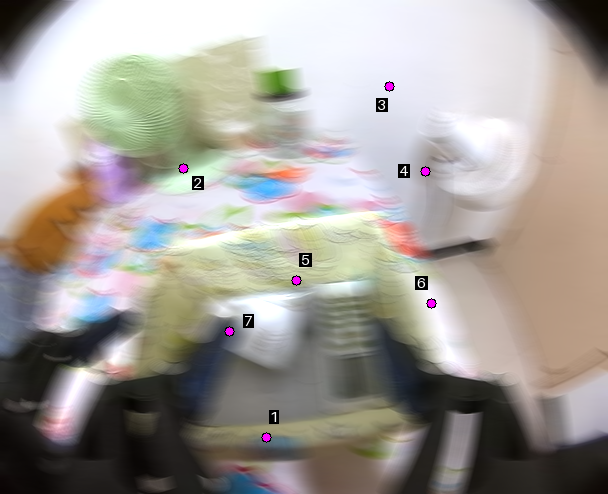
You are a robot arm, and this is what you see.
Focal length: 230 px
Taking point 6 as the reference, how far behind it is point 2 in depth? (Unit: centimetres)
22.1

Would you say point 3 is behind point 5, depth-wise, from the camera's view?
Yes.

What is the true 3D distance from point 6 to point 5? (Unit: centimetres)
14.7

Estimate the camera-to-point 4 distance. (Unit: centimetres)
66.2

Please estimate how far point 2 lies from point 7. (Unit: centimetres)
47.2

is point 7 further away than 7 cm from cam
Yes.

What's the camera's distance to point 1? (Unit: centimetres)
9.0

